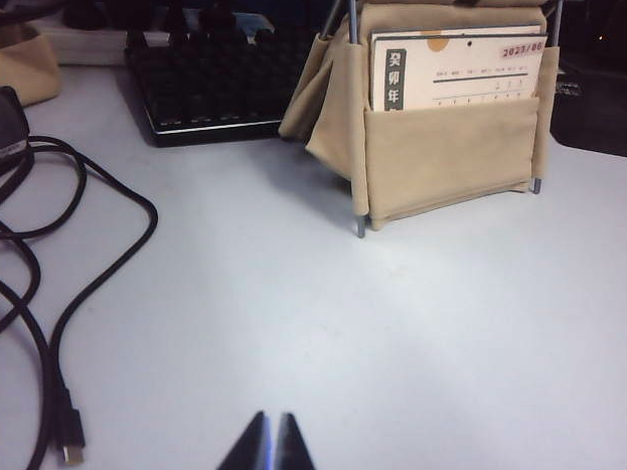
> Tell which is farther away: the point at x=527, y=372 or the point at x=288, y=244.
point at x=288, y=244
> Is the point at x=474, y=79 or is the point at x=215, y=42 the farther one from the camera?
point at x=215, y=42
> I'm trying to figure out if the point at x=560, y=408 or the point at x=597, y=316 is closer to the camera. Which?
point at x=560, y=408
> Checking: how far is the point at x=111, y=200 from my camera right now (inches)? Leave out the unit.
12.3
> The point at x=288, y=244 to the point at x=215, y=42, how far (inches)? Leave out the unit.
9.8
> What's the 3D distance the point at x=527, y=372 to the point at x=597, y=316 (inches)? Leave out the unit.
3.2
